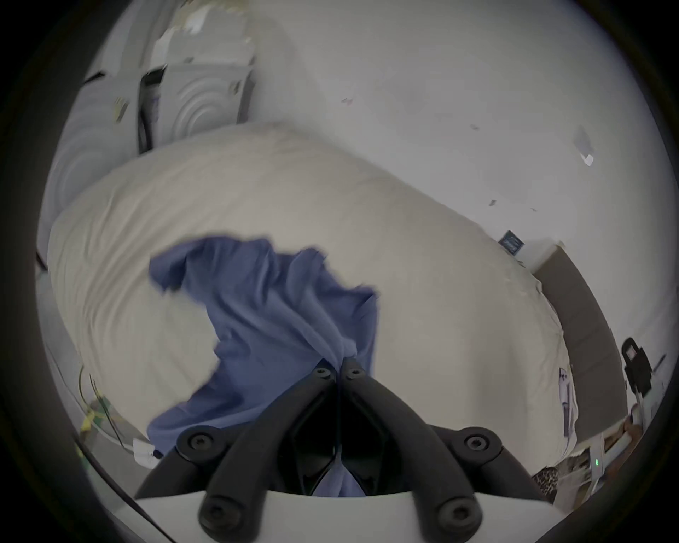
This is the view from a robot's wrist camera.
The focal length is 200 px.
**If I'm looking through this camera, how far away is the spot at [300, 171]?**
About 579 millimeters.

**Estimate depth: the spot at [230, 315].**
235 millimeters from the camera.

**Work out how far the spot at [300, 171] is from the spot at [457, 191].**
About 876 millimeters.

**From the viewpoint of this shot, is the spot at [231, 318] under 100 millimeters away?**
no

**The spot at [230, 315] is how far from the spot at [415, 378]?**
Just about 295 millimeters.

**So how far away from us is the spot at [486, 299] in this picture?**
It's about 506 millimeters away.

